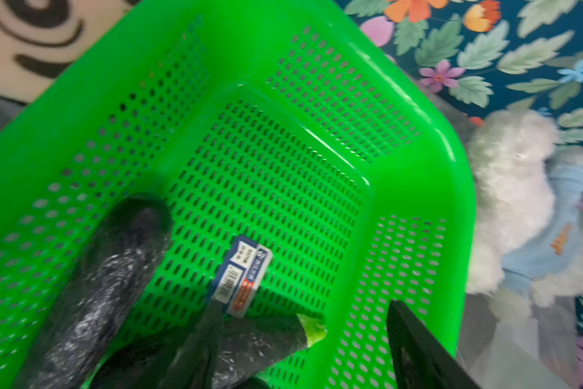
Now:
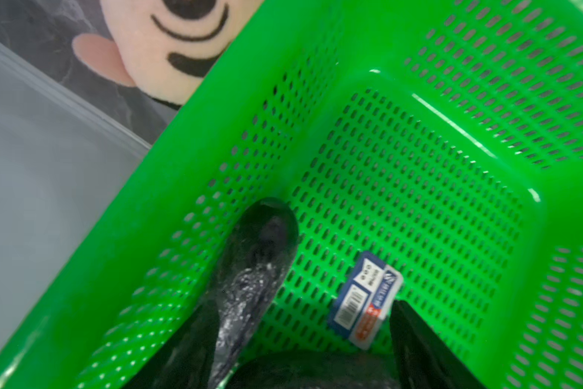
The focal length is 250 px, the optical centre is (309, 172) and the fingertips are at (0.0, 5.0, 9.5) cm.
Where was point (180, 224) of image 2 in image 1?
[31, 210]
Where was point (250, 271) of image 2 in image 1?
[118, 257]
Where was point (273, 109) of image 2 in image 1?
[135, 111]
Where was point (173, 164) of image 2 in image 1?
[21, 151]
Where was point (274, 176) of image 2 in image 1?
[149, 173]
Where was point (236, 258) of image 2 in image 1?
[102, 247]
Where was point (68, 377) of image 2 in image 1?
out of view
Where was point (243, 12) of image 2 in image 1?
[99, 27]
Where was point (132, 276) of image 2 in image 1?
out of view
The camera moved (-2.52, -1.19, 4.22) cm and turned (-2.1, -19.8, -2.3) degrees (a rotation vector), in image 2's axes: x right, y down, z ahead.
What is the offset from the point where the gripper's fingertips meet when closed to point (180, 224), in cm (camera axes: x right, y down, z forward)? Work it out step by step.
Match in image 1: (31, 210)
Lens distortion: small
Without the rotation = (31, 210) rotated by (2.1, 19.8, 2.3) degrees = (175, 186)
Parallax in y = 186 - 224 = -38 px
Pixels from centre = 186 - 172 = 14 px
Depth = (focal length · move down - pixels from centre · move ahead) / parallax = (250 · (-1.19) - 14 · 4.22) / (-38) = (-297.5 - 59.08) / (-38) = -356.58 / (-38) = 9.4 cm
Right of the camera = (x - centre x) · depth / focal length = (180 - 309) · 9.4 / 250 = -4.9 cm
Down from the camera = (y - centre y) · depth / focal length = (224 - 172) · 9.4 / 250 = 2.0 cm
From the fingertips = (right, down, depth) - fingertips = (-4.9, 2.0, 9.4) - (0.0, 5.0, 9.5) = (-4.9, -3.0, -0.1) cm
Would the fingertips close on that exact spot? no
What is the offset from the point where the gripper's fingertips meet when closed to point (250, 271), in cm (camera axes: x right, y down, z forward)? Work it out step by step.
Match in image 1: (118, 257)
Lens distortion: small
Without the rotation = (118, 257) rotated by (2.1, 19.8, 2.3) degrees = (229, 229)
Parallax in y = 229 - 271 = -42 px
Pixels from centre = 229 - 172 = 57 px
Depth = (focal length · move down - pixels from centre · move ahead) / parallax = (250 · (-1.19) - 57 · 4.22) / (-42) = (-297.5 - 240.54) / (-42) = -538.04 / (-42) = 12.8 cm
Right of the camera ≈ -3.0 cm
Down from the camera ≈ 4.8 cm
From the fingertips = (right, down, depth) - fingertips = (-3.0, 4.8, 12.8) - (0.0, 5.0, 9.5) = (-3.0, -0.2, 3.3) cm
Would the fingertips close on that exact spot? no
